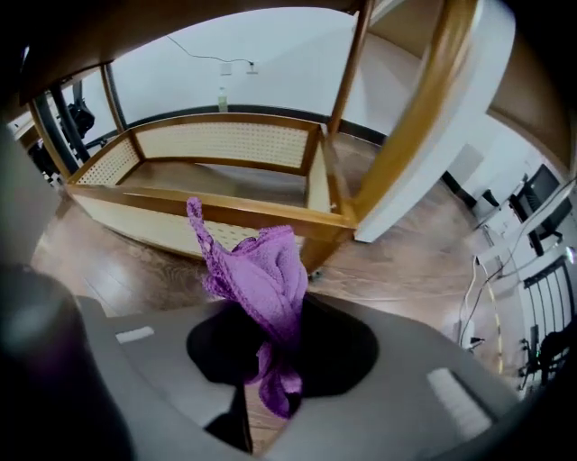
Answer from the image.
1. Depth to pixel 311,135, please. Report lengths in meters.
0.245 m
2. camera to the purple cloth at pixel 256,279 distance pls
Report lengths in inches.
3.1 in
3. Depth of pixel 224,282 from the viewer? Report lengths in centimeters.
7.6 cm
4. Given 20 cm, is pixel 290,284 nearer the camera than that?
Yes
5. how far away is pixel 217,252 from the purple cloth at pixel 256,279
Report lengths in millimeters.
28 mm
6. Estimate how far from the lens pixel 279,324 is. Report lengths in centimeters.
7.6 cm
